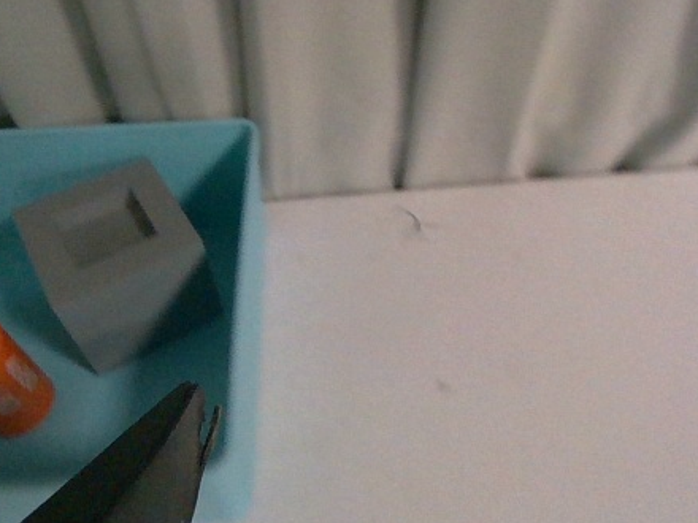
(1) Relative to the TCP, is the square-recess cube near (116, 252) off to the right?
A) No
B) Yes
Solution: A) No
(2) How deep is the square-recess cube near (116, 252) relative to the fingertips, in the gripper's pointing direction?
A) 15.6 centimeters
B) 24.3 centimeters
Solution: B) 24.3 centimeters
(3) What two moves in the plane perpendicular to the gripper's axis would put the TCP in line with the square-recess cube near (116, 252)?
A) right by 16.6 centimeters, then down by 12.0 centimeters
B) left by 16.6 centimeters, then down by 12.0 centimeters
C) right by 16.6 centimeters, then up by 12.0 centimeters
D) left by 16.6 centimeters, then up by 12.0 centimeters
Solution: B) left by 16.6 centimeters, then down by 12.0 centimeters
